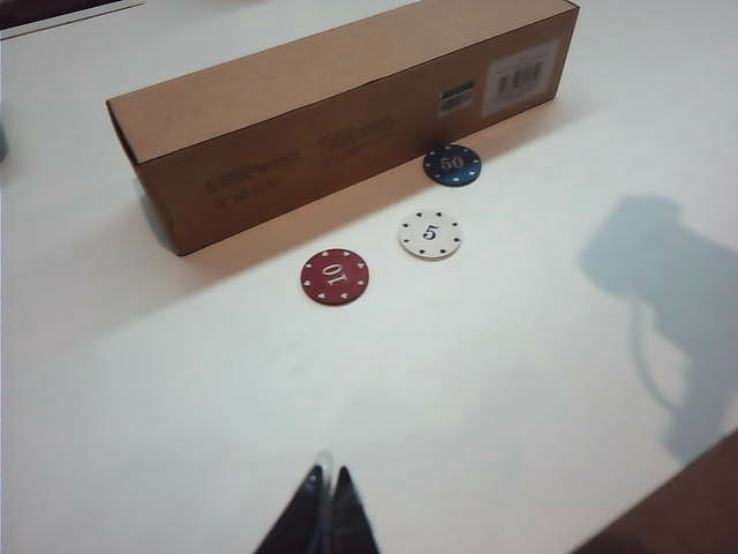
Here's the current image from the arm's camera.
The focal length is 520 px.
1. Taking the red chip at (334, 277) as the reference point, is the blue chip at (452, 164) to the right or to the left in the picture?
right
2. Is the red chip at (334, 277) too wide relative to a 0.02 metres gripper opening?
Yep
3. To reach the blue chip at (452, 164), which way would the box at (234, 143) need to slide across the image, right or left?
right
